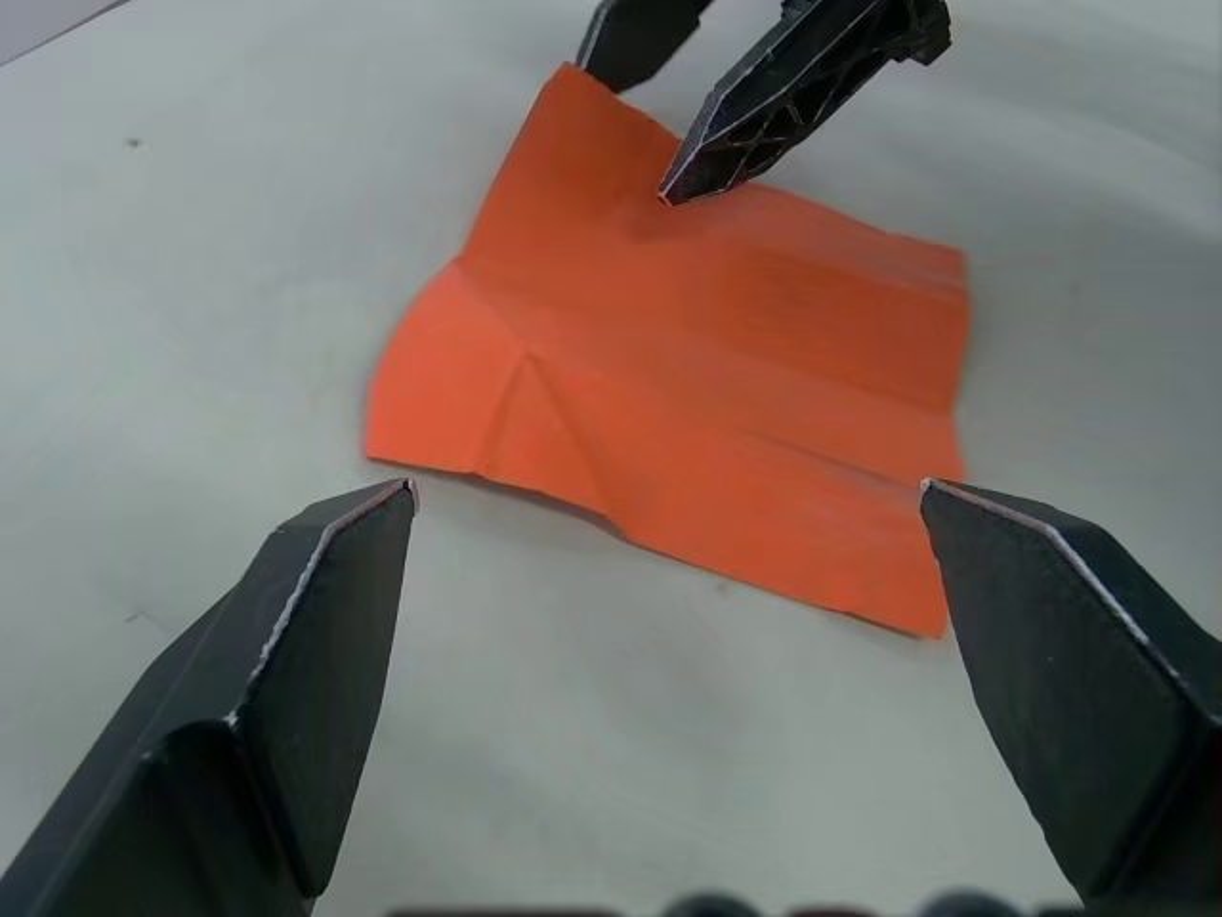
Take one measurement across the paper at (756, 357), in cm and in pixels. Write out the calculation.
True size ≈ 13.8 cm
Endpoints: (456, 256), (952, 423)
Apparent size = √((952 − 456)² + (423 − 256)²) = 523 px
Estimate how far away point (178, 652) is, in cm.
6.2
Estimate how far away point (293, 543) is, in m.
0.071
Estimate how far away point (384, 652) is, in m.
0.088
